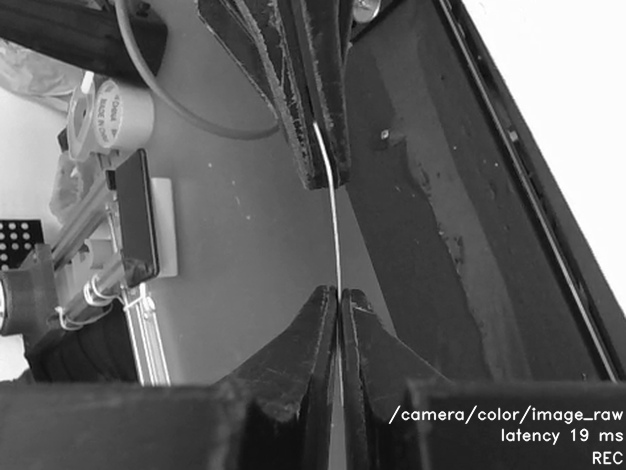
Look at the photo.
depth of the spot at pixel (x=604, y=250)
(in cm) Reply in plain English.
I'd estimate 28.7cm.
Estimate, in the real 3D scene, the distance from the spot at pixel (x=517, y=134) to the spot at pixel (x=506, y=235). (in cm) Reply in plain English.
Close to 6.6cm.
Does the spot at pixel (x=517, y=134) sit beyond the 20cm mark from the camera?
yes
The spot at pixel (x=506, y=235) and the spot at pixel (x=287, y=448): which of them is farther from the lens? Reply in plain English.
The spot at pixel (x=506, y=235) is deeper.
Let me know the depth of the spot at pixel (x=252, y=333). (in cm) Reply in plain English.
Its depth is about 53.5cm.
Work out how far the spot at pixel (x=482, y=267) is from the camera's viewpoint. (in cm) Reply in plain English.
34.4cm or so.
